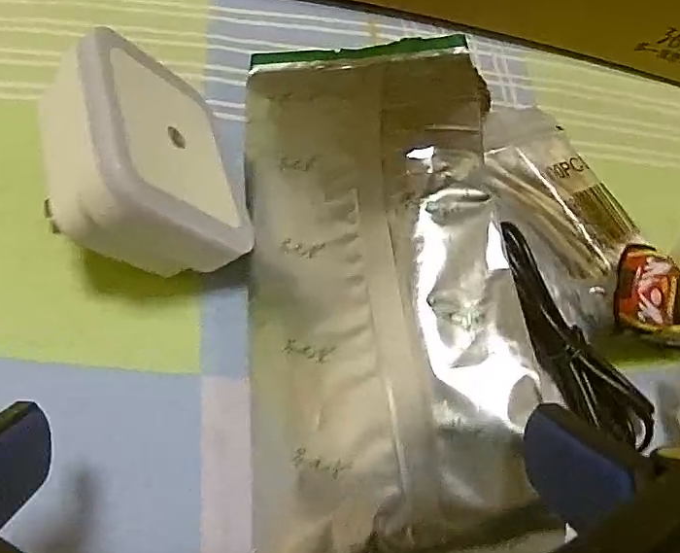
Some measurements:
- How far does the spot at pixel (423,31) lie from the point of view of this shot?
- 31.0 cm
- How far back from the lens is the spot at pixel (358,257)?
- 19.9 cm
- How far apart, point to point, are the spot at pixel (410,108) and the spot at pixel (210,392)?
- 10.6 cm
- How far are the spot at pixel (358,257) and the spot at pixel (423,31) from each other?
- 15.5 cm
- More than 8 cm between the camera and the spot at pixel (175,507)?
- yes
